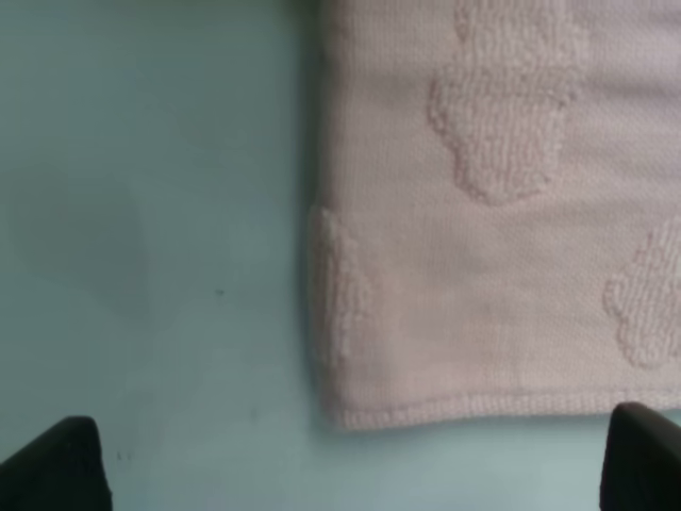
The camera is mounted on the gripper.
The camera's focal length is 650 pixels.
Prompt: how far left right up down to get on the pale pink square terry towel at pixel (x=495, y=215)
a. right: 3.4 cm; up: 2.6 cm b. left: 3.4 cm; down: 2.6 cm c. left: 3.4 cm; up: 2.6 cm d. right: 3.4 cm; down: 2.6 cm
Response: a.

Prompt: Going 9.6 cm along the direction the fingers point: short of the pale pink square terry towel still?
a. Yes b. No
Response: b.

